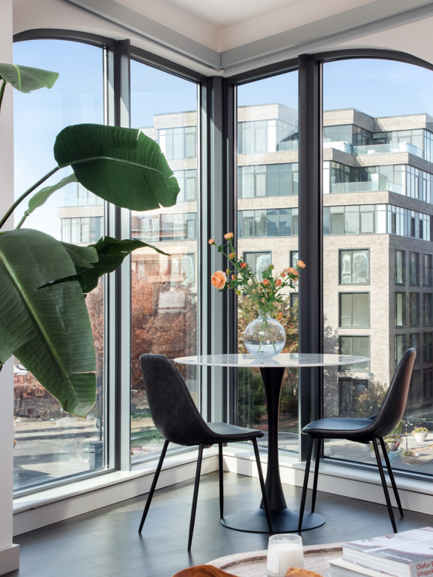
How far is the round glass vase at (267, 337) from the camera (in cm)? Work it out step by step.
Opposite edges: (260, 311), (260, 358)
Real size: about 25.5 cm
Size in pixels = 358 - 311 = 47 px
Focal length: about 660 px
Distance from the camera = focal length * real size / size in pixels = 660 * 25.5 / 47 = 358.1 cm
